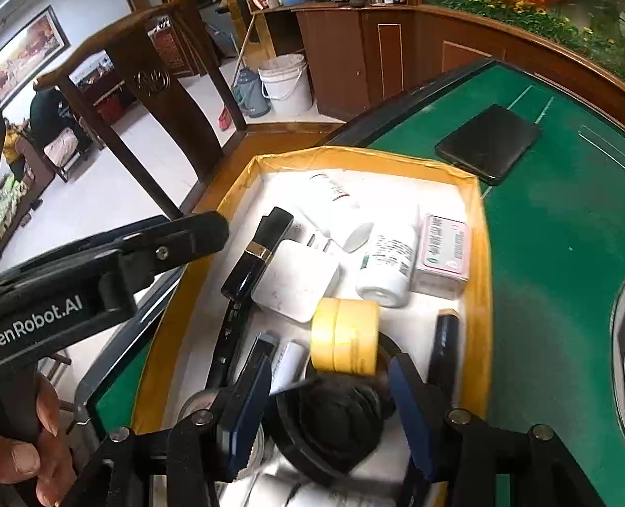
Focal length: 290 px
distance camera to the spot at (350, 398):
5 in
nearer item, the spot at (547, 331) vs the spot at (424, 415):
the spot at (424, 415)
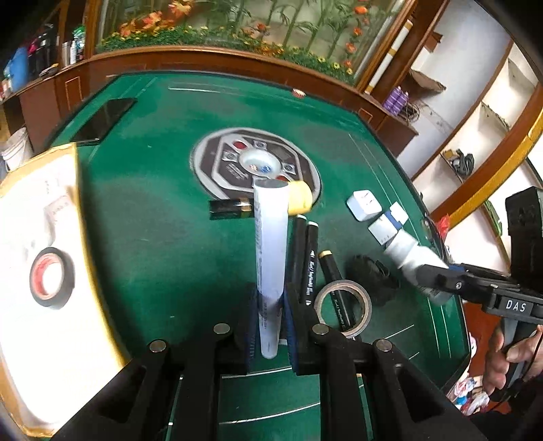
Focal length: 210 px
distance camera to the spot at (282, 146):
13 in
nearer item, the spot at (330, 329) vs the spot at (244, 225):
the spot at (330, 329)
